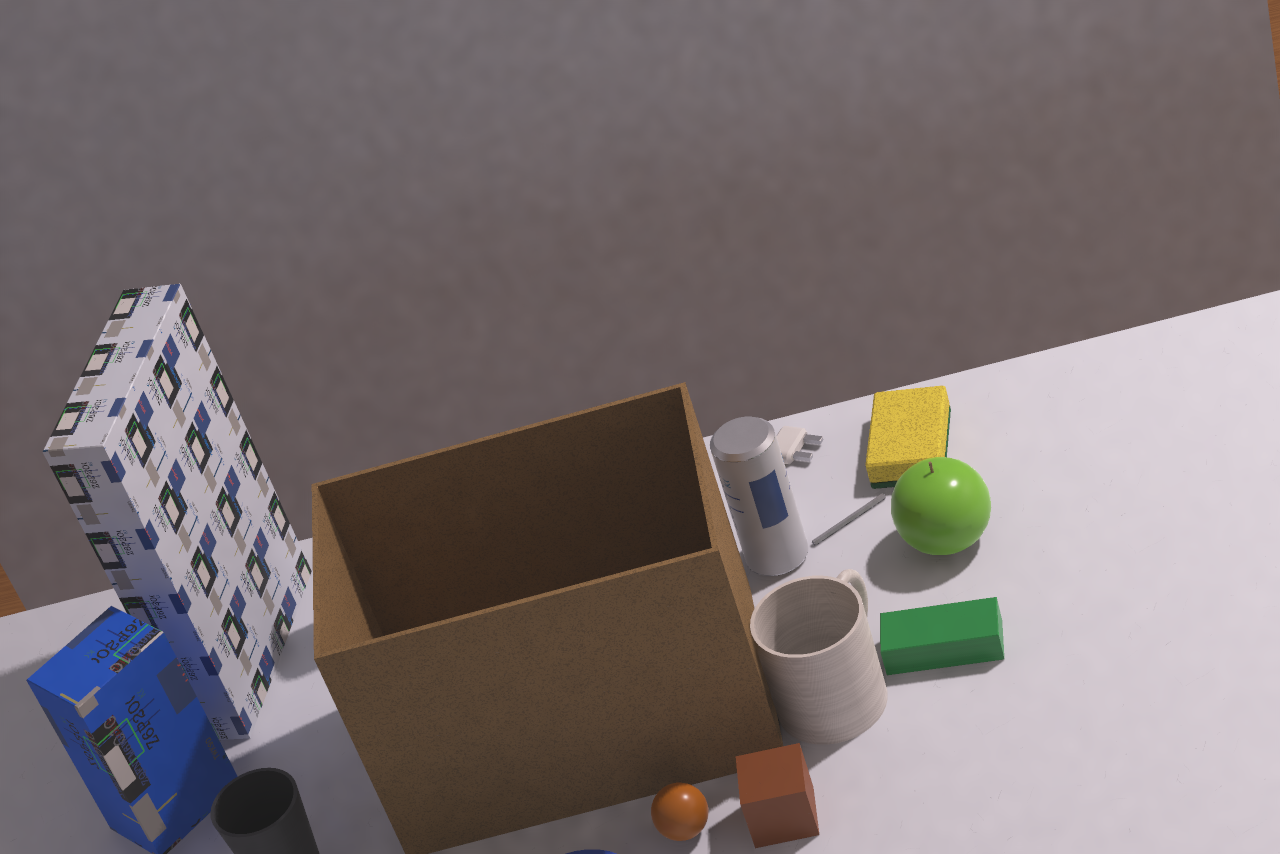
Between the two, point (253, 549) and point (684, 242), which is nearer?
point (253, 549)

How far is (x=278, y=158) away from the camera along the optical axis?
2478 mm

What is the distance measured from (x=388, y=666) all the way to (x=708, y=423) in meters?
0.860

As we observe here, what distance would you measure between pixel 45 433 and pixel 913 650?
1.028 meters

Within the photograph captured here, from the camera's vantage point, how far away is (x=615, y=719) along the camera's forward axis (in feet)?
6.449

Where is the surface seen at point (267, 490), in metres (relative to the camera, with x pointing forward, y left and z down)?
(2.253, 0.316, 0.054)

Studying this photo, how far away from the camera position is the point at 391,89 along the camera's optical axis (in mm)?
2442

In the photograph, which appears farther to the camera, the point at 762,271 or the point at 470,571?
the point at 762,271

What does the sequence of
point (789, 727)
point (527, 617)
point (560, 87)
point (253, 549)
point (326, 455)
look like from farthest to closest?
1. point (326, 455)
2. point (560, 87)
3. point (253, 549)
4. point (789, 727)
5. point (527, 617)

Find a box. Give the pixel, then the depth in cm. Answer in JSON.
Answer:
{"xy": [941, 636], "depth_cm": 202.9}

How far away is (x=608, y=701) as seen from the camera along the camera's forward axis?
1.954 meters

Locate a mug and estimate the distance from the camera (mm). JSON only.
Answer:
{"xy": [829, 677], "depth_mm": 1968}

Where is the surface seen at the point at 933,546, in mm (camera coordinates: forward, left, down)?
(2105, -233, 95)

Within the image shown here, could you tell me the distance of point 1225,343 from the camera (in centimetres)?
224.8

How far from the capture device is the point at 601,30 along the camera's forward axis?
7.949 feet

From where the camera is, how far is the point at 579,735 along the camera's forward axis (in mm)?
1972

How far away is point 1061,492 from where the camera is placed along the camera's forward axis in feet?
7.083

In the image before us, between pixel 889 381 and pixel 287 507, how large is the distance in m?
0.631

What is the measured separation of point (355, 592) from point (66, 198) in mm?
612
